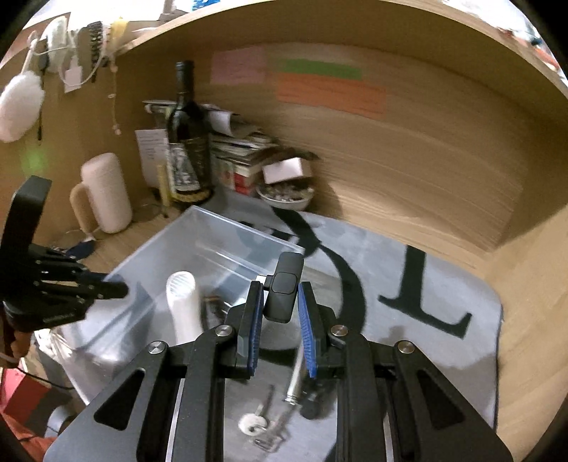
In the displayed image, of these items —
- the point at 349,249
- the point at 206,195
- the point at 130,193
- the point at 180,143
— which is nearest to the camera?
the point at 180,143

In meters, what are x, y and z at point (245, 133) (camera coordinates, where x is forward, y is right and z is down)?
(0.406, -0.067, -0.206)

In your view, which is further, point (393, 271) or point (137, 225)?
point (137, 225)

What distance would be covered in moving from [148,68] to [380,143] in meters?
0.51

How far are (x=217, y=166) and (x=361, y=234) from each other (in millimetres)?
297

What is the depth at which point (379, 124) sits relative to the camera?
0.32 meters

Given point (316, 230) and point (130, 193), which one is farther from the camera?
point (130, 193)

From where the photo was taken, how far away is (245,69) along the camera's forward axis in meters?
0.37

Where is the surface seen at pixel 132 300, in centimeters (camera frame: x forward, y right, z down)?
(23.1, -18.9, 8.4)

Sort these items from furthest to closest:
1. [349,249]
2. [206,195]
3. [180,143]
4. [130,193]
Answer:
[130,193] > [206,195] > [349,249] > [180,143]

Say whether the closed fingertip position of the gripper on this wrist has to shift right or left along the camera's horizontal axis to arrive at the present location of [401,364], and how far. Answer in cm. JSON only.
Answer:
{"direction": "right", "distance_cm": 4.1}

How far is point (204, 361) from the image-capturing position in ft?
0.20

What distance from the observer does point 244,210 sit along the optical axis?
1.322 feet

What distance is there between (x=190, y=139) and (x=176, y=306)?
24.8 centimetres

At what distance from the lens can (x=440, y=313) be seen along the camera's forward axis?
25.0cm

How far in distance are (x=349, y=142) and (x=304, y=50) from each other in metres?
0.20

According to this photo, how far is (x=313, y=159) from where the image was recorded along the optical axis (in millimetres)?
421

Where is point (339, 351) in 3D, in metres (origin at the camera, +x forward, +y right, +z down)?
(0.070, 0.023, 0.042)

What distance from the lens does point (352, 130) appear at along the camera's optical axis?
0.35 meters

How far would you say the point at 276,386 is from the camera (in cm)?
18.7

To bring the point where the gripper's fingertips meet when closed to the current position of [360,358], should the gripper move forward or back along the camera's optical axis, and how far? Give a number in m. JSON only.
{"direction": "back", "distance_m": 0.067}

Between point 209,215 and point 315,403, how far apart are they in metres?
0.26

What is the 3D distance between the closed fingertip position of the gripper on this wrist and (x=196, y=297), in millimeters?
139

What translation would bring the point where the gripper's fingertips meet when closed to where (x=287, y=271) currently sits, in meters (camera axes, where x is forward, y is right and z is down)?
(0.005, 0.005, -0.015)

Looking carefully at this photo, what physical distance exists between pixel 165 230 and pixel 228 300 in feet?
0.39

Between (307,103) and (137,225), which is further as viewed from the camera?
(137,225)

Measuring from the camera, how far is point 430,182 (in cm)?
32.4
